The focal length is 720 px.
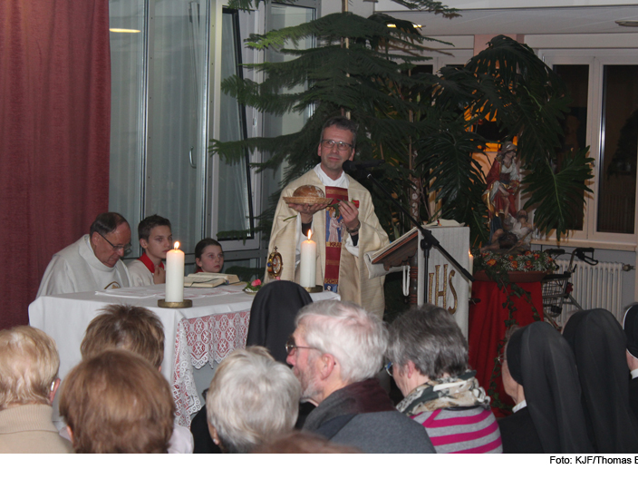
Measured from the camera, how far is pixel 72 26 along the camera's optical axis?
4928 mm

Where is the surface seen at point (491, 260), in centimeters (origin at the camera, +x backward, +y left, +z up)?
(-521, -126, -16)

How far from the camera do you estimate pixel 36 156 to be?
4742 millimetres

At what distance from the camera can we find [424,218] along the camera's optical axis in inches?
263

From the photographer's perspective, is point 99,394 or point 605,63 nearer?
point 99,394

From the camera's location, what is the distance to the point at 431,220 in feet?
19.5

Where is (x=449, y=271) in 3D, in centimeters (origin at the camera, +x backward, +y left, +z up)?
(-417, -76, -19)

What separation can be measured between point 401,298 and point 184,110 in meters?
2.41

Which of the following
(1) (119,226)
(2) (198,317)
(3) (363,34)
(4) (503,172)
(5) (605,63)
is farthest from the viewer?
(5) (605,63)

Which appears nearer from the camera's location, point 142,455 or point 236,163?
point 142,455

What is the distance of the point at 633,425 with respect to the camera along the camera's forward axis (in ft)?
8.03

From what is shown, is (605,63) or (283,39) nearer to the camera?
(283,39)

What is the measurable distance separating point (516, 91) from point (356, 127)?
2.89 metres

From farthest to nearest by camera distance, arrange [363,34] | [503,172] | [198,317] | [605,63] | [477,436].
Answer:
1. [605,63]
2. [503,172]
3. [363,34]
4. [198,317]
5. [477,436]

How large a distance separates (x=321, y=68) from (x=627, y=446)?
3312 mm

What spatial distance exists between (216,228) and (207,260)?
158 cm

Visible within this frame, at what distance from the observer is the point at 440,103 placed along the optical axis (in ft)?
20.0

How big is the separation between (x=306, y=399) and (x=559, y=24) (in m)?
6.55

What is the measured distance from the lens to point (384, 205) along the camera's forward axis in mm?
5569

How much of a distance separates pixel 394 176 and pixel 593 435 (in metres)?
3.02

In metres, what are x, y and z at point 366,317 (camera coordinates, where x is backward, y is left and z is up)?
(-2.04, -0.14, -0.22)

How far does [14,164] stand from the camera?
15.1ft

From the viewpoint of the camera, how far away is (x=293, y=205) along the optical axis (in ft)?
11.8
